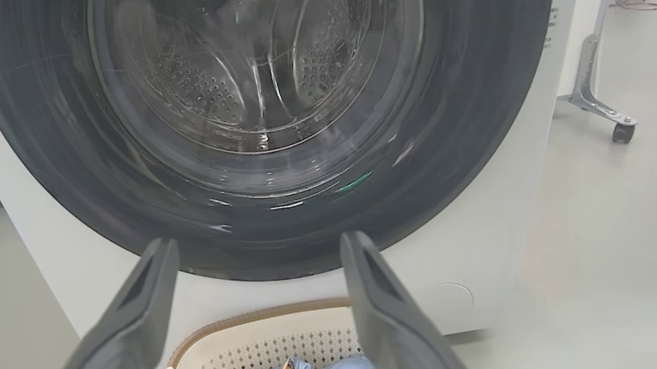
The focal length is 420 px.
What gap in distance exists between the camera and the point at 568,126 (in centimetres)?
125.5

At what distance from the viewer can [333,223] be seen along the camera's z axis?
1.479 feet

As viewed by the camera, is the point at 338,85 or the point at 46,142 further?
the point at 338,85

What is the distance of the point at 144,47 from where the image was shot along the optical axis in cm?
37.9

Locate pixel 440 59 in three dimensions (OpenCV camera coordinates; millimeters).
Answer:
(99, -113, 403)

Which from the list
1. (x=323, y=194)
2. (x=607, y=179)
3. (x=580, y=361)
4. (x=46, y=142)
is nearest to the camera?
(x=46, y=142)

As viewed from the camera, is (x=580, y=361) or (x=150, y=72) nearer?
(x=150, y=72)

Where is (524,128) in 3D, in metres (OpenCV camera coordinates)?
(0.202, -0.058, 0.478)

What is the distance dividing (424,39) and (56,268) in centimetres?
46.9

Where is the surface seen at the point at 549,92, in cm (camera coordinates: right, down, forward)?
(21.8, -9.2, 46.2)

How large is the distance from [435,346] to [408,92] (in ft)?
1.236

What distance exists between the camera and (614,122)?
1151 millimetres

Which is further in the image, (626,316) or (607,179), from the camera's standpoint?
(607,179)

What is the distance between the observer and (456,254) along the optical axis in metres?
0.550

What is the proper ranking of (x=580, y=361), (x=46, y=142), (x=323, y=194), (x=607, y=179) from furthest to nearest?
1. (x=607, y=179)
2. (x=580, y=361)
3. (x=323, y=194)
4. (x=46, y=142)

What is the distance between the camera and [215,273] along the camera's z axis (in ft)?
1.479

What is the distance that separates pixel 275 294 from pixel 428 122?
0.271m

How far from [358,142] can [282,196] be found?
9.9 cm

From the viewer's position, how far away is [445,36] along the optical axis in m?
0.394

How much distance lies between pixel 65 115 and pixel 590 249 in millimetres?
867

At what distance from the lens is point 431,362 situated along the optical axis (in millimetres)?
77

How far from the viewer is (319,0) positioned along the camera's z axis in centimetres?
40.5

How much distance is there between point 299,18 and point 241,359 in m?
0.418
